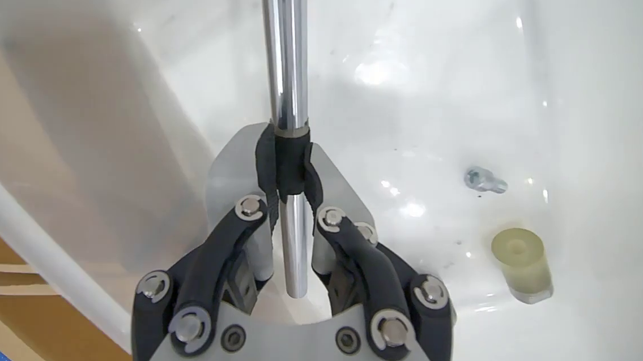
- Where should a highlight box go to cover the pale yellow bushing at 521,265, right or left?
- Right
- A person stands opposite the camera, facing it. Is 'reach left from the pale yellow bushing at 521,265' the right advice for getting the chrome rod at 281,15?
- No
- To stretch a string straight from the camera to one object, which needs the shorter string, the pale yellow bushing at 521,265 or the chrome rod at 281,15?
- The chrome rod
- To slide the small bolt at 486,179 away from the chrome rod at 281,15, which way do I push it, right or left, from the camera's view?
- Right
- Does the chrome rod at 281,15 fall short of being as far from the camera as the small bolt at 486,179?
- Yes
